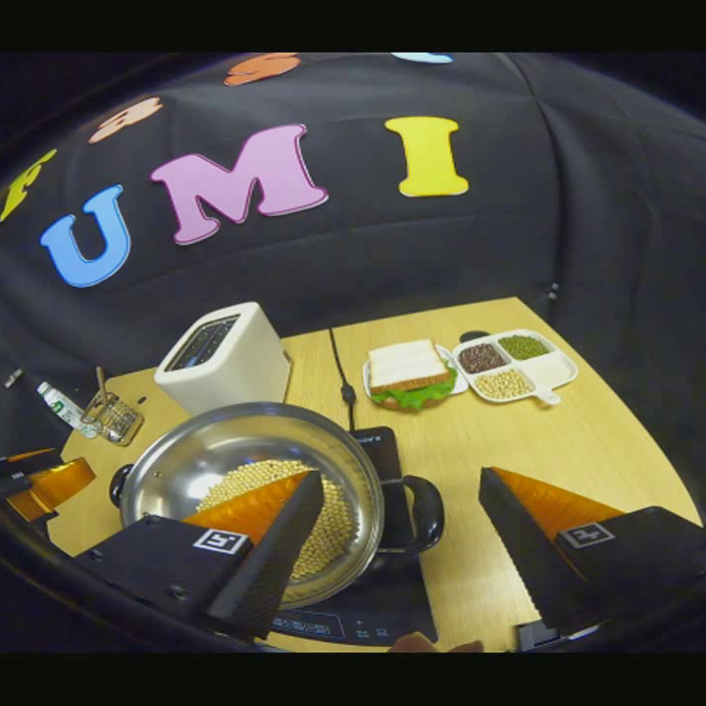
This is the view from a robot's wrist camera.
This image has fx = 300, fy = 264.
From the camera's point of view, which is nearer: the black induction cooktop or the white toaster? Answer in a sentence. The black induction cooktop sits closer.
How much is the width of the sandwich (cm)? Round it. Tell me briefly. Something like 11 centimeters.
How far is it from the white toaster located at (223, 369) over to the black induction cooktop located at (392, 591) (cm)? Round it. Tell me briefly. Approximately 30 centimeters.
